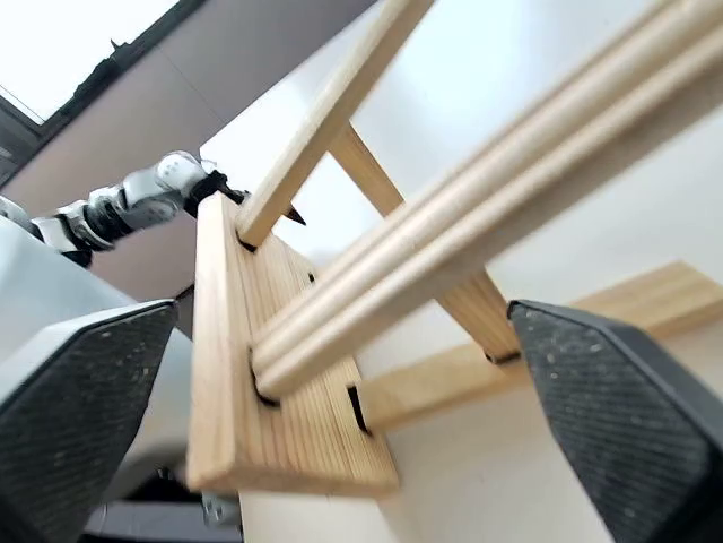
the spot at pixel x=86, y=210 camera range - 44.6 cm.
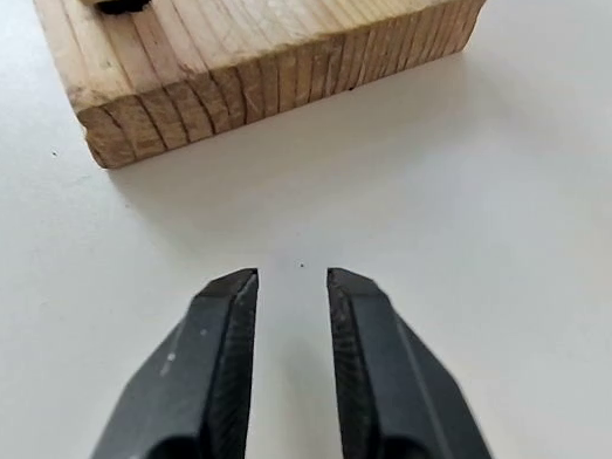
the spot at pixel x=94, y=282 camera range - 11.3 cm.
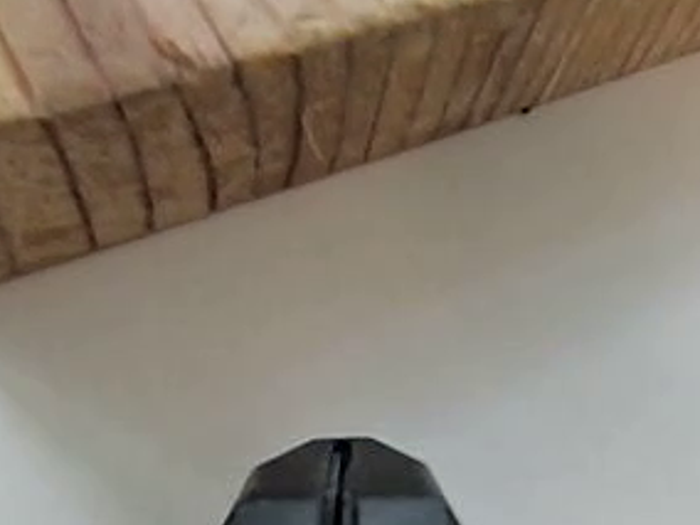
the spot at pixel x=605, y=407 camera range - 11.5 cm.
